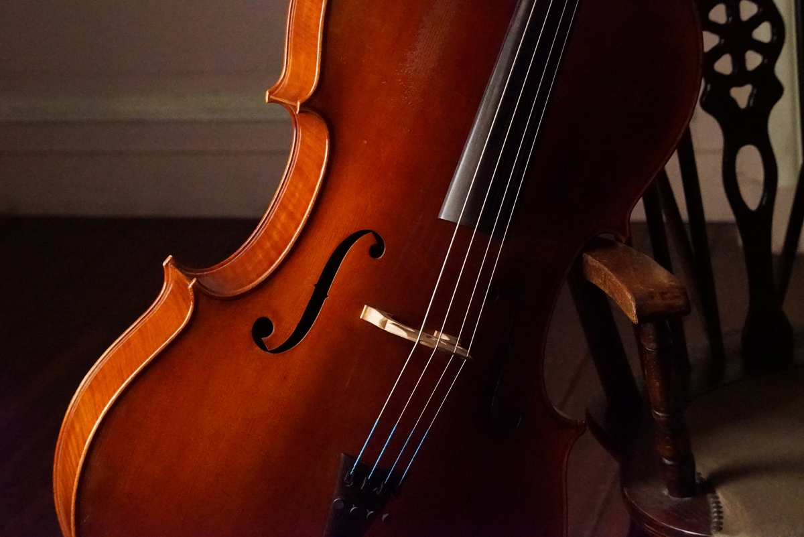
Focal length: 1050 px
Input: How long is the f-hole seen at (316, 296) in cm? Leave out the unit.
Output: 14.3
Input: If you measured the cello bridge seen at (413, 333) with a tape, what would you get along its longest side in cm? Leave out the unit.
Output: 10.4
